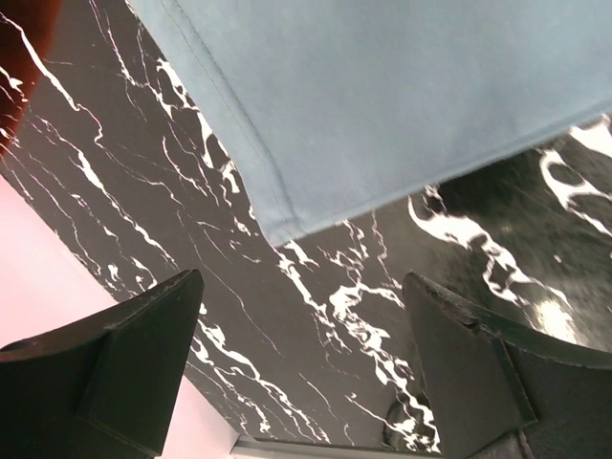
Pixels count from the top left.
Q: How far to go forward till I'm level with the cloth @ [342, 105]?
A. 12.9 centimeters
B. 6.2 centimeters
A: B. 6.2 centimeters
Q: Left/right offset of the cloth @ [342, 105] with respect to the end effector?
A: right: 1.7 centimeters
